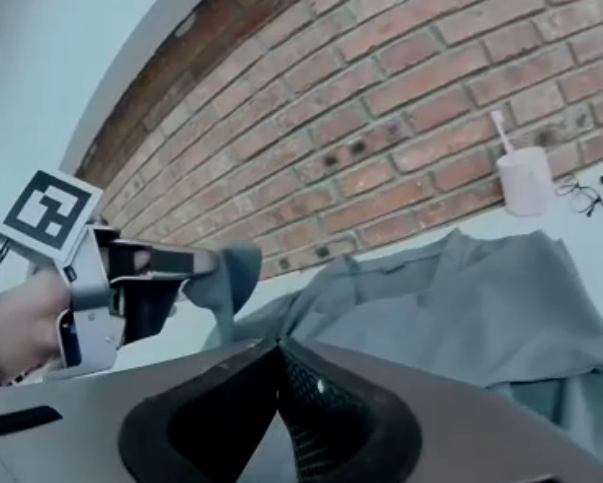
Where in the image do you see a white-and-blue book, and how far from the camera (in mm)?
No white-and-blue book in view, so I can't say.

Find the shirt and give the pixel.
(480, 311)

